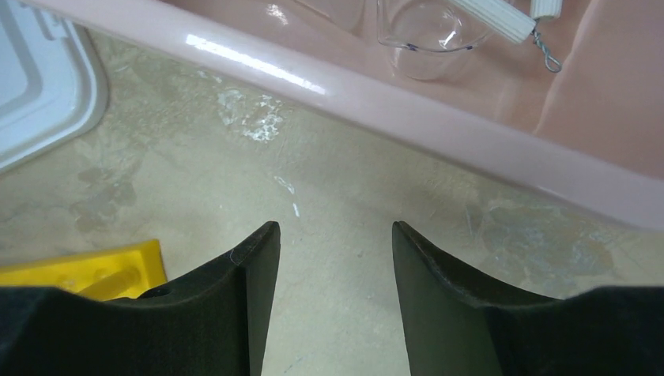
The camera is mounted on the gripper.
### As seen in the photo, which lies farther from the camera: the surface at (625, 310) or the surface at (66, 76)?
The surface at (66, 76)

### What's the distance between the surface at (216, 97) and the surface at (478, 113)? Use mm.
~172 mm

### Report the depth value at the surface at (58, 131). Use mm.
~247 mm

### I need to know which of the surface at (478, 113) and the surface at (116, 119) is farther from the camera.
The surface at (116, 119)

